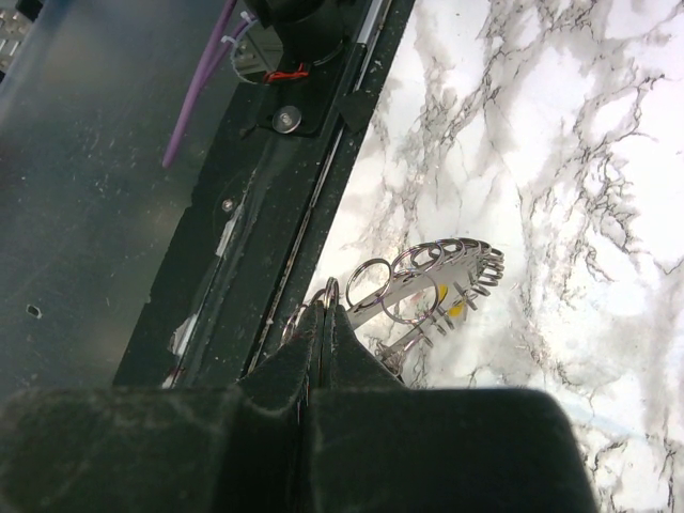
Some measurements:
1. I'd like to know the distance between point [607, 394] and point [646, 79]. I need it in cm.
About 24.4 centimetres apart.
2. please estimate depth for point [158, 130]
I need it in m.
I'd estimate 0.459 metres.
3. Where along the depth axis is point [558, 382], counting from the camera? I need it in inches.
It's about 11.3 inches away.
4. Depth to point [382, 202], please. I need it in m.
Roughly 0.361 metres.
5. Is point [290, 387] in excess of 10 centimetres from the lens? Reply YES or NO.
NO
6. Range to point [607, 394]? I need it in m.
0.276 metres from the camera.
